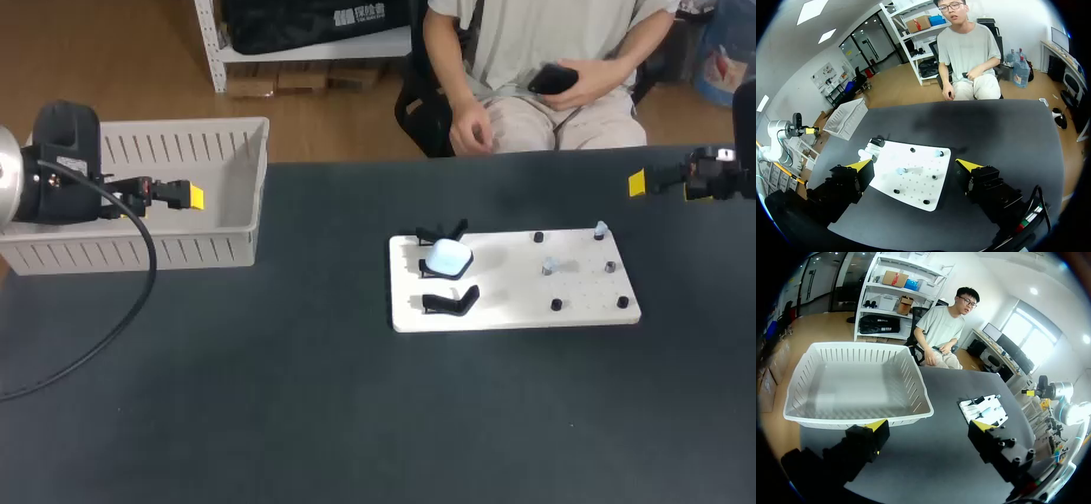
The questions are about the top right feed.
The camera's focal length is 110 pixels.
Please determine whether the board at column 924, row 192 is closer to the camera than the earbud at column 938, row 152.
Yes.
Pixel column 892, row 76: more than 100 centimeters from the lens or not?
Yes.
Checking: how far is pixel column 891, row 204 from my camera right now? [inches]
8.9 inches.
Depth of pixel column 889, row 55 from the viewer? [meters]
3.377 meters.
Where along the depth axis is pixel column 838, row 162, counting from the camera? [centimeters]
39.6 centimeters.
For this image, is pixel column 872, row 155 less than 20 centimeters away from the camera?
No.
